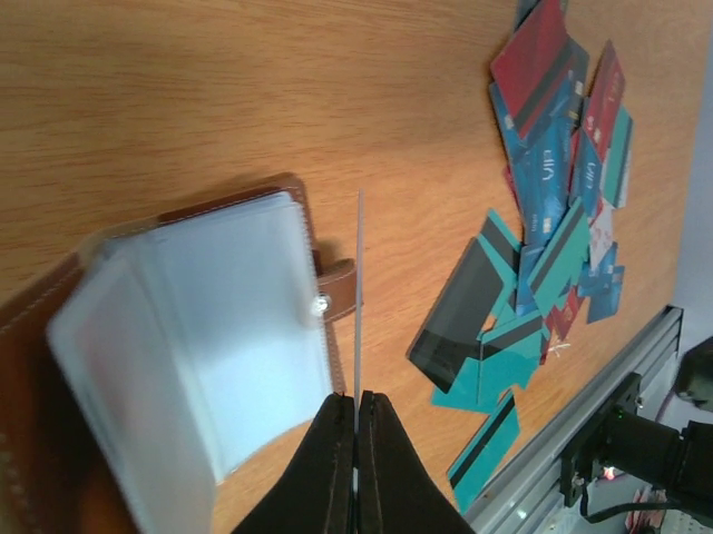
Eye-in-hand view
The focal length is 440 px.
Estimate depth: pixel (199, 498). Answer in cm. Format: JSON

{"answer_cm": 13.1}

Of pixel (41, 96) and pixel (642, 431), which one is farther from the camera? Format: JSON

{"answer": "pixel (642, 431)"}

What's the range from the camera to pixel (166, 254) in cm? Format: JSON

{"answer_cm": 13.4}

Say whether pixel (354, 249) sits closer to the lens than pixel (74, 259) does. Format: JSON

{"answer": false}

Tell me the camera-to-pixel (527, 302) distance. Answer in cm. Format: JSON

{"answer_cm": 32.0}

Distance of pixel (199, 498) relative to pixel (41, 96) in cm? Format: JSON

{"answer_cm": 12.4}

